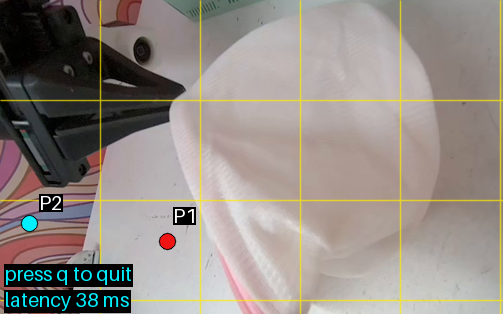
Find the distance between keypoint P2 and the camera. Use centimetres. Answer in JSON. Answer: {"answer_cm": 58.0}
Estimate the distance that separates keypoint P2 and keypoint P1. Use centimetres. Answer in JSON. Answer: {"answer_cm": 37.0}
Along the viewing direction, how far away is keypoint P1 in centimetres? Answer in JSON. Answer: {"answer_cm": 37.4}
